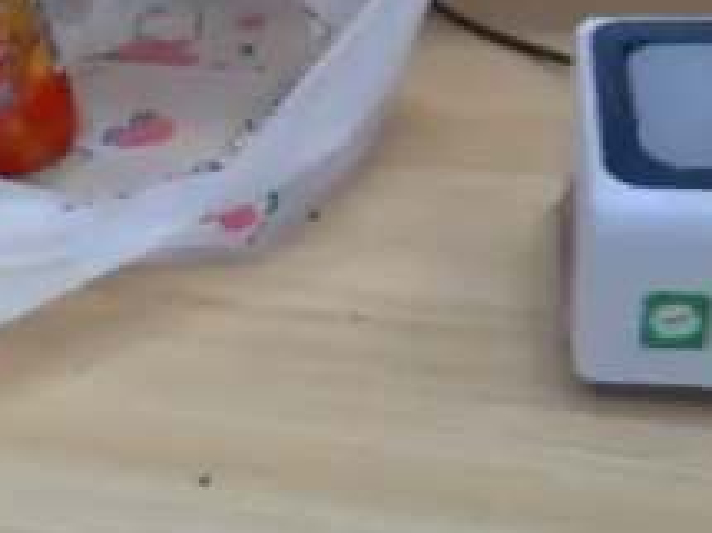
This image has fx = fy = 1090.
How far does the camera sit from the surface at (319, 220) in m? 0.400
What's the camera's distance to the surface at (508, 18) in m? 0.554
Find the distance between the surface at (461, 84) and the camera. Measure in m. 0.492
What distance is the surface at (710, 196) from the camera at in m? 0.293
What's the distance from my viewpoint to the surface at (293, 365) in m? 0.332
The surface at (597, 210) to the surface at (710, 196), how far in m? 0.029
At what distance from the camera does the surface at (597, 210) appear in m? 0.298
